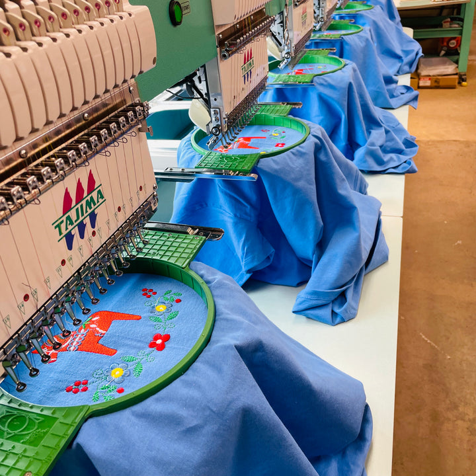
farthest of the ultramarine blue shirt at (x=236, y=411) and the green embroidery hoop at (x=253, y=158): green embroidery hoop
